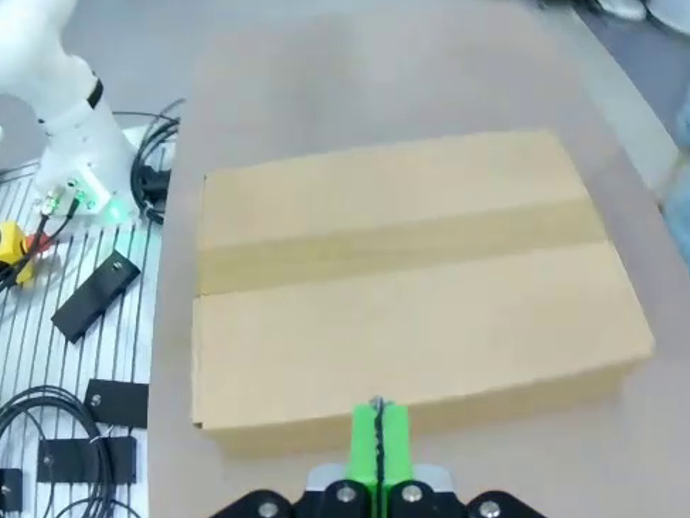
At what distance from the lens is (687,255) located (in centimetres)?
57.0

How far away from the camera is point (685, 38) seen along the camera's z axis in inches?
91.07

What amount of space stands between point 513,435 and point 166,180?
0.641m

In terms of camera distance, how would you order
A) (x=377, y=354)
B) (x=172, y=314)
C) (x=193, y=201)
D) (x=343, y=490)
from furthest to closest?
(x=193, y=201) > (x=172, y=314) > (x=377, y=354) > (x=343, y=490)

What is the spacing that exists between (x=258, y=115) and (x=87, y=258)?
363 mm

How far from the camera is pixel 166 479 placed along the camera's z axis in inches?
16.11

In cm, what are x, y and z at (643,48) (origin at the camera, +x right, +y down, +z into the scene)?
(159.2, -116.2, 222.7)

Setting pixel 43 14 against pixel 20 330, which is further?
pixel 20 330

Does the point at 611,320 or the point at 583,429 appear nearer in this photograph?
the point at 611,320

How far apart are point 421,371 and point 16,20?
1.988 feet

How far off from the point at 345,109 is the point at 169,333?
0.369 meters

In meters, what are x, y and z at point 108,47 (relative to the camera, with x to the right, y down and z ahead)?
(-1.366, -1.247, 2.542)

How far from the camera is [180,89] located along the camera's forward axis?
218.5cm

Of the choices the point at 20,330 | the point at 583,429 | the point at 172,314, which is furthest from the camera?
the point at 20,330

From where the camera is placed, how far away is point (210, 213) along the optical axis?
442 millimetres

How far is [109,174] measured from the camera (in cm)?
75.6

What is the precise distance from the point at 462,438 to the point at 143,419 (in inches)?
15.57

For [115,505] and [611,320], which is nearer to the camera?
[611,320]

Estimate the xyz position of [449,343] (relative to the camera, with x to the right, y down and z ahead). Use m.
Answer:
(0.075, 0.060, 0.355)

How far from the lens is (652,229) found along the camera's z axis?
51.4 centimetres

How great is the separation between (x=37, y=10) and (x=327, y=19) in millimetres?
484

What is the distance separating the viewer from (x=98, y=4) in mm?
2938

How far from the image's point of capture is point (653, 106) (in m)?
1.946
